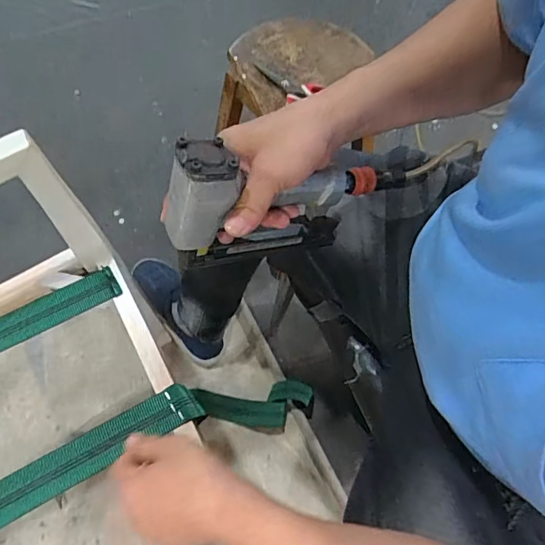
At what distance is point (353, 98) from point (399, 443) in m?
0.345

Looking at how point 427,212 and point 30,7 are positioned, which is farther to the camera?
point 30,7

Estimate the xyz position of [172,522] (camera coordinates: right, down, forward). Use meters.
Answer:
(-0.083, 0.206, 0.390)

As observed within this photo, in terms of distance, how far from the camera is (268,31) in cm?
80.5

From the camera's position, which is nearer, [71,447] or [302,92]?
[71,447]

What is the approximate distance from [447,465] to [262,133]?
0.354 metres

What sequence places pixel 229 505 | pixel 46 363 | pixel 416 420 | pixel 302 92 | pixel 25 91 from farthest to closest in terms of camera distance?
pixel 25 91
pixel 46 363
pixel 302 92
pixel 416 420
pixel 229 505

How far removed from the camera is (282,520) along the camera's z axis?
372mm

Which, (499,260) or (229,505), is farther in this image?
(229,505)

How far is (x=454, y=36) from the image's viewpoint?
15.38 inches

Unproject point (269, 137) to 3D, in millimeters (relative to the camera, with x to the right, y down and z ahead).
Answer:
(-3, -110, 375)

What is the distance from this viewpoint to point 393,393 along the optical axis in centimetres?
50.8

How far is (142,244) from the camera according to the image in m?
1.151

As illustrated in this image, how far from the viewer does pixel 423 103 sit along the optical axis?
0.401m

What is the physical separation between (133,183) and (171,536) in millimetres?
943

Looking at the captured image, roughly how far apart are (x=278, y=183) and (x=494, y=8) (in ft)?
0.770

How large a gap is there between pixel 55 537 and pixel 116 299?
1.849ft

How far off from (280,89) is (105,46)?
0.944 metres

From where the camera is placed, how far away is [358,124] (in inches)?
15.36

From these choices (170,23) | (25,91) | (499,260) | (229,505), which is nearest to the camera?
(499,260)

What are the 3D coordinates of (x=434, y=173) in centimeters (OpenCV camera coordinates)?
(18.1, -11.1, 52.1)

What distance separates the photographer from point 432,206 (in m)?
0.508

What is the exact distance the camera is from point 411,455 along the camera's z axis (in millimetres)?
475
